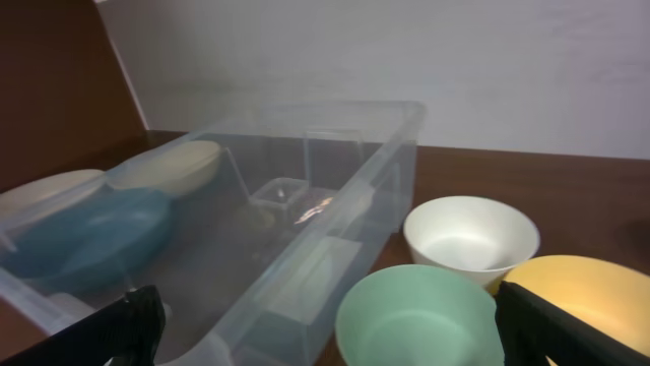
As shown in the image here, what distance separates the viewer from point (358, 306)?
273mm

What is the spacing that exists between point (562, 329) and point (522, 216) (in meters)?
0.295

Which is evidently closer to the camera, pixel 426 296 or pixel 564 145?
pixel 426 296

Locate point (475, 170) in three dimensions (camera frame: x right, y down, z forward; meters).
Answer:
(0.241, -0.018, 0.515)

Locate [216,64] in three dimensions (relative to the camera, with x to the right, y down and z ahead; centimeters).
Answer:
(-25.2, -28.1, 78.7)

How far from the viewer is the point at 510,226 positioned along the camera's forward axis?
1.109 ft

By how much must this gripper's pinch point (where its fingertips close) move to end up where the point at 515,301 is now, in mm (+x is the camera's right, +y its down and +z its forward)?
(51, -4, -9)

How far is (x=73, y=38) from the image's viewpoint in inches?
33.90

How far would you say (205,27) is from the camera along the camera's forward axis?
752 millimetres

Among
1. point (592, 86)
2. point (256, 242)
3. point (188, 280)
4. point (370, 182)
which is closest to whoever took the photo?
point (370, 182)

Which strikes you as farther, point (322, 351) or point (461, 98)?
point (461, 98)

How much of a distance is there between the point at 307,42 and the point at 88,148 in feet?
2.323

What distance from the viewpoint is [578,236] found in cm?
35.9

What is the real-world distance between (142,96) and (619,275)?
1115 millimetres

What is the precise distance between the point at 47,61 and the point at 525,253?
3.558 ft

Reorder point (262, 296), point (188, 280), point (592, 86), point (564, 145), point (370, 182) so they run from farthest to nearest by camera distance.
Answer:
point (564, 145) → point (592, 86) → point (188, 280) → point (370, 182) → point (262, 296)

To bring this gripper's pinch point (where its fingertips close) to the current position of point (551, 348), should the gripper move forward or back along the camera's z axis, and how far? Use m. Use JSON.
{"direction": "back", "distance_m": 0.023}

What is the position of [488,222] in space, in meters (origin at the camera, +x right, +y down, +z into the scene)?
(0.182, 0.044, 0.359)

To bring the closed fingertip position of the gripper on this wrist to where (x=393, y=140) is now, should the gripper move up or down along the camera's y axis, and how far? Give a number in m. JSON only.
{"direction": "up", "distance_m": 0.073}

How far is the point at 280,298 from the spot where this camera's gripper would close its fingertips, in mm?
98

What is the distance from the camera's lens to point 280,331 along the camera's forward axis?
20.1cm

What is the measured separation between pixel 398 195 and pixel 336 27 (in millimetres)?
381

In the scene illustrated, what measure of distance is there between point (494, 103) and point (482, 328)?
0.406m

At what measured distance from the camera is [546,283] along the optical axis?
0.898 feet

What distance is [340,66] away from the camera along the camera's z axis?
63.7 cm

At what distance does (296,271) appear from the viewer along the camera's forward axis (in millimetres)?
193

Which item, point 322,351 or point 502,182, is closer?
point 322,351
